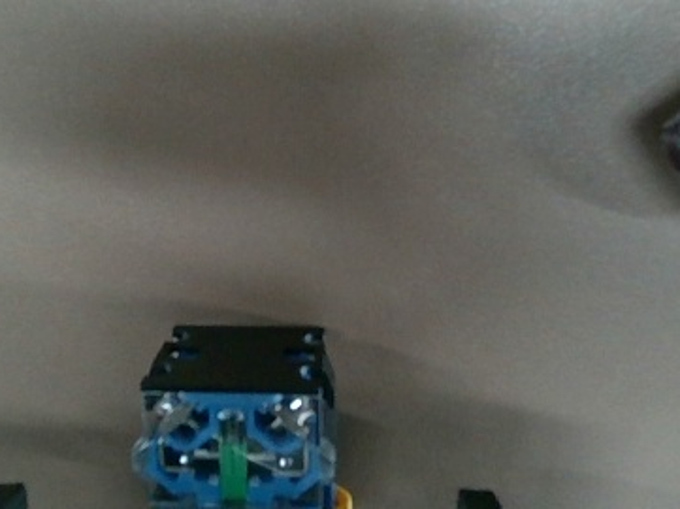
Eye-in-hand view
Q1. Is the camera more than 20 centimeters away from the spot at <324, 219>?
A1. No.

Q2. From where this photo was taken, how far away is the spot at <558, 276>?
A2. 15 centimeters.

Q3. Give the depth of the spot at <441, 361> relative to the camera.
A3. 16 centimeters.

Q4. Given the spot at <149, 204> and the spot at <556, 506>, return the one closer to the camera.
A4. The spot at <149, 204>.

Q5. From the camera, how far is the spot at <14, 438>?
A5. 16 centimeters.

